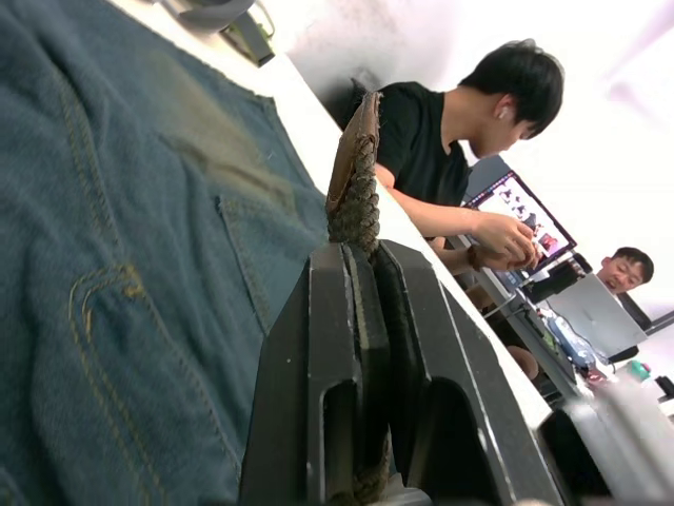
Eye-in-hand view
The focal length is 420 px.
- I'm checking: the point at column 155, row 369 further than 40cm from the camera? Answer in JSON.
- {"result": false}
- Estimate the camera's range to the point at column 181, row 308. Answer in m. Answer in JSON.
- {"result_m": 0.207}
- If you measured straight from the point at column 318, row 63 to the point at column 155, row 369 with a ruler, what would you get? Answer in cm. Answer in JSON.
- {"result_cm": 76.3}
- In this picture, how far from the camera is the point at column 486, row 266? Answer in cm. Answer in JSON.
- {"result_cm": 91.9}
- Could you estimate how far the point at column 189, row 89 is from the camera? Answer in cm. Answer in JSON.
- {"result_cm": 38.2}
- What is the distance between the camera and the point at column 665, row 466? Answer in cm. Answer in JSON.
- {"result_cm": 12.0}
